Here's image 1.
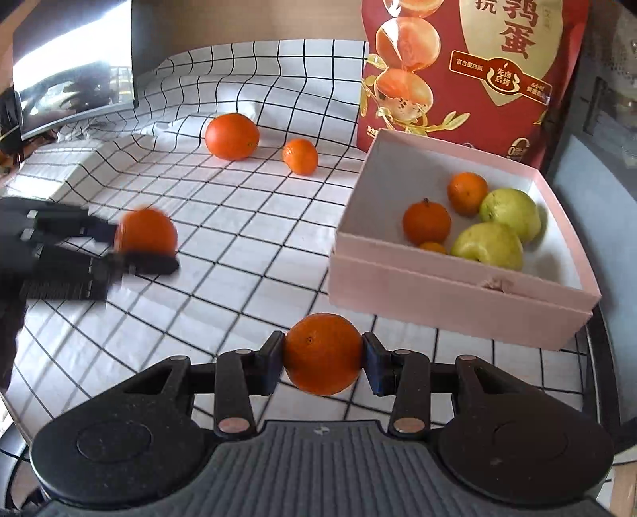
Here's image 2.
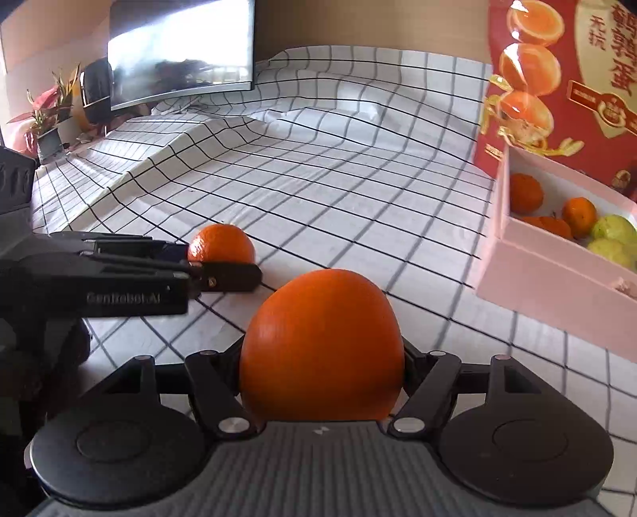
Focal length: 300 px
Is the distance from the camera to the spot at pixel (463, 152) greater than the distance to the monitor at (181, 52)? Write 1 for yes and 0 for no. 0
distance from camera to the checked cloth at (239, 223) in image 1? 28.8 cm
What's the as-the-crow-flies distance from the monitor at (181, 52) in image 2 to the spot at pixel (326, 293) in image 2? 67.3 cm
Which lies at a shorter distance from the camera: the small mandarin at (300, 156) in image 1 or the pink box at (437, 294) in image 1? the pink box
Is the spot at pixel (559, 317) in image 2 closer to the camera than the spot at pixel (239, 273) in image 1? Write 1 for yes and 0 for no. 1
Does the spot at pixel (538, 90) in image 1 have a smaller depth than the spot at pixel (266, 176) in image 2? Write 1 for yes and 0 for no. 1
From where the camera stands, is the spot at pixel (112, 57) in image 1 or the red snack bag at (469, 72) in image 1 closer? the red snack bag at (469, 72) in image 1
